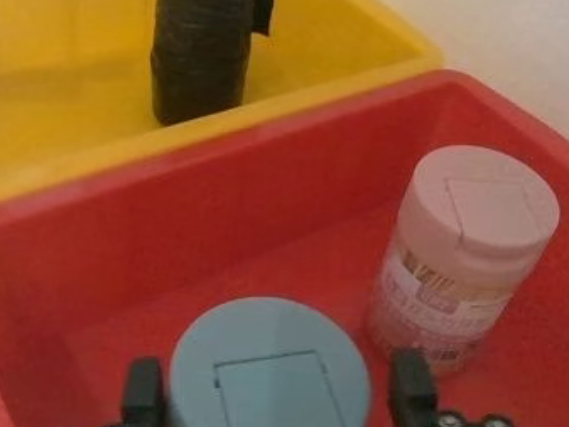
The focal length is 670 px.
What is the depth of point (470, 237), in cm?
20.1
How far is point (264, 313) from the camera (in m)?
0.174
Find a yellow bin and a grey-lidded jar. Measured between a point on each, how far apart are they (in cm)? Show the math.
Yellow bin: at (17, 53), depth ~ 34.8 cm
Grey-lidded jar: at (269, 397), depth ~ 16.2 cm
Offset across the image ~ 18.7 cm
Depth offset = 34.8 - 16.2 = 18.6 cm
Straight-line distance = sqrt(offset across the image**2 + depth offset**2) = sqrt(18.7**2 + 18.6**2) = 26.4 cm
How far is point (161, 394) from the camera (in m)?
0.167
